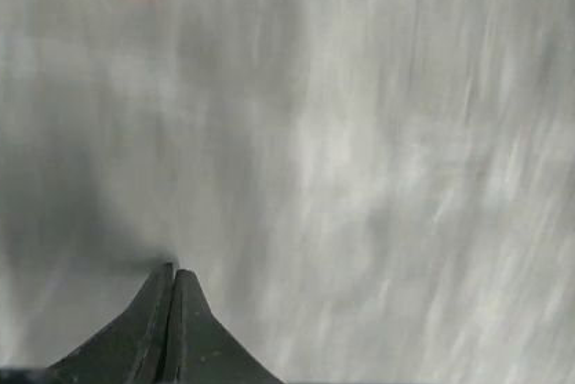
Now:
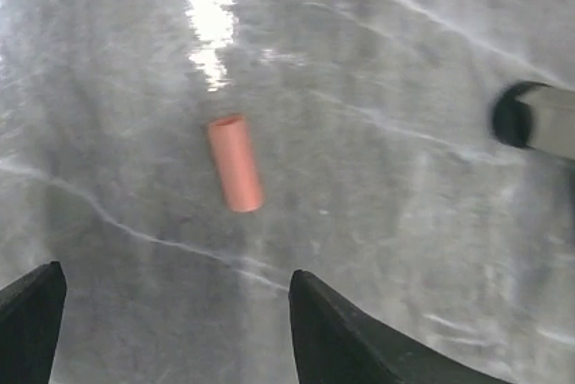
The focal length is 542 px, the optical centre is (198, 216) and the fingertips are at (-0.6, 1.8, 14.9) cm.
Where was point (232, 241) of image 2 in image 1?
[123, 34]
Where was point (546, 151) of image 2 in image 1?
out of view
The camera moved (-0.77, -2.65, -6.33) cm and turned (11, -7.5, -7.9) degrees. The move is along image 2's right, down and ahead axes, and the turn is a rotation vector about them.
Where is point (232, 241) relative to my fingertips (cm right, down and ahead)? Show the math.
In image 1: (123, 34)
Lens distortion: small
With the camera's turn undone = (123, 34) rotated by (-11, 7.5, 7.9) degrees = (214, 141)
Disparity in y = 141 - 241 = -100 px
Pixels from centre = 141 - 216 = -75 px
Depth = (focal length * move down - pixels from centre * move ahead) / disparity = (542 * (-2.65) - (-75) * (-6.33)) / (-100) = (-1436.3 - 474.75) / (-100) = -1911.05 / (-100) = 19.1 cm
Right of the camera = (x - centre x) * depth / focal length = (232 - 198) * 19.1 / 542 = 1.2 cm
Down from the camera = (y - centre y) * depth / focal length = (241 - 216) * 19.1 / 542 = 0.9 cm
Offset = (right, down, depth) - fingertips = (1.2, 0.9, 19.1) - (-0.6, 1.8, 14.9) = (1.8, -0.9, 4.2) cm
Between the fingers? no
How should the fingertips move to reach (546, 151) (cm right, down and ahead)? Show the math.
In image 1: out of view, so can't triangulate
Depth by eye ≈ 18.3 cm
Right of the camera ≈ 11.9 cm
Down from the camera ≈ -2.2 cm
Offset = (right, down, depth) - fingertips = (11.9, -2.2, 18.3) - (-0.6, 1.8, 14.9) = (12.5, -4.0, 3.4) cm
Between the fingers? no
